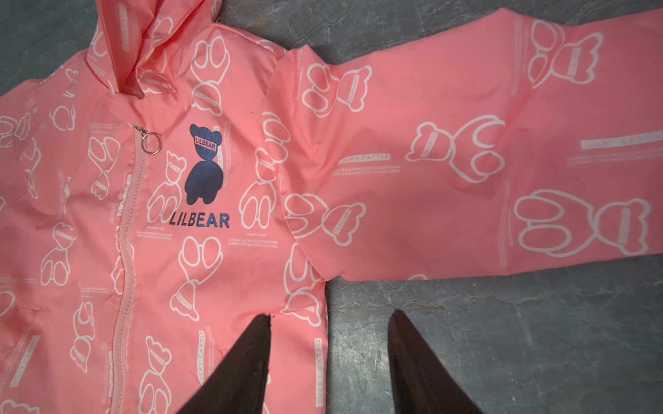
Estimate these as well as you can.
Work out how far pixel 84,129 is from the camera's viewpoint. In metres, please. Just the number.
0.268

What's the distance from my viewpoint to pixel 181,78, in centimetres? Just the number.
23.3

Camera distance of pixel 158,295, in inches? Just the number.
8.5

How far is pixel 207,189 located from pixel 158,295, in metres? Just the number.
0.104

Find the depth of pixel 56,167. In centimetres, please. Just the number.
27.6

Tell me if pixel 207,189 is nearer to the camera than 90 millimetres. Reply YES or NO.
NO

